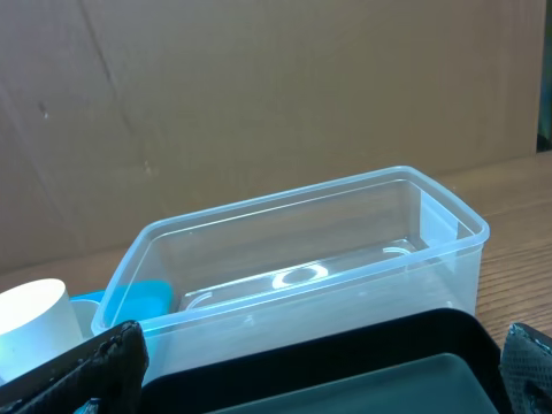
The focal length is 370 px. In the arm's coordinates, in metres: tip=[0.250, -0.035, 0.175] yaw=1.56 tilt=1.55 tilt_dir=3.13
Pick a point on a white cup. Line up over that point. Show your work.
White cup: pixel (20, 329)
Spot straight below the gripper: below the image
Gap right in the image ~ -0.260 m
Gap up in the image ~ 0.147 m
Image right, in the arm's axes = (cos(yaw), sin(yaw)) = (cos(1.56), sin(1.56)) = (0.011, 1.000)
Image up, in the arm's axes = (-sin(yaw), cos(yaw)) = (-1.000, 0.011)
Move = gap right * image right + gap up * image up = -0.260 * (0.011, 1.000) + 0.147 * (-1.000, 0.011) = (-0.150, -0.258) m
Target = tip + move = (0.250, -0.035) + (-0.150, -0.258) = (0.100, -0.293) m
Distance to move = sqrt((-0.150)**2 + (-0.258)**2) = 0.298 m
Lined up before moving (within 0.02 m)? 0.298 >= 0.02, so no
